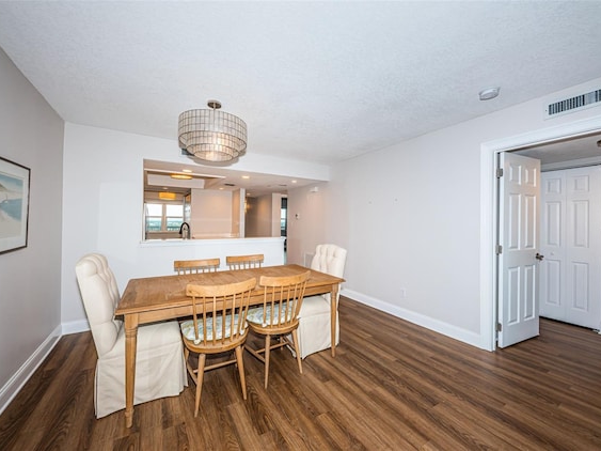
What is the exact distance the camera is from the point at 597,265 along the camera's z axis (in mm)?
3440

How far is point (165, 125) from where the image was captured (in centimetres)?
314

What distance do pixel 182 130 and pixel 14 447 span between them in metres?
2.34

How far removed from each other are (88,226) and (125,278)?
785 mm

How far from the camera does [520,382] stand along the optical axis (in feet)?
7.43

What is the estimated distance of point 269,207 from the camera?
8.19 meters

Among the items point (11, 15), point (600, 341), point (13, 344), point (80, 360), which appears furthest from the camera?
point (600, 341)

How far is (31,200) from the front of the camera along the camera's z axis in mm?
2288

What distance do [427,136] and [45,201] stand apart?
14.4ft

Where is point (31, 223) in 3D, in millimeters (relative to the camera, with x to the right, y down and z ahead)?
(-2415, -14, 2305)

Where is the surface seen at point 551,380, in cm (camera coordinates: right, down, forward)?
(217, 135, 228)

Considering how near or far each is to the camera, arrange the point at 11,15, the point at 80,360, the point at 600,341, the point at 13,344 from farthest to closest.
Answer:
the point at 600,341, the point at 80,360, the point at 13,344, the point at 11,15

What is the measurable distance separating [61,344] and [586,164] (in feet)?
22.3

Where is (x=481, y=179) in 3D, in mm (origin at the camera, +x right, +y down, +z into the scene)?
(1978, -507, 2860)

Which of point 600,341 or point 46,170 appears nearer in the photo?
point 46,170

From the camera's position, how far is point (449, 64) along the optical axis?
6.41ft

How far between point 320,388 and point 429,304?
198cm

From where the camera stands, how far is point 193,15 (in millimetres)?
1478

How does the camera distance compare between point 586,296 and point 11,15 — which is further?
point 586,296

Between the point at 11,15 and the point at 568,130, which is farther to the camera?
the point at 568,130

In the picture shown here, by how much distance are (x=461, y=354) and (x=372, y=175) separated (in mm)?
2710

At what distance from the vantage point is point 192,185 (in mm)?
6688

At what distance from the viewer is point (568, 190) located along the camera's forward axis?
371cm
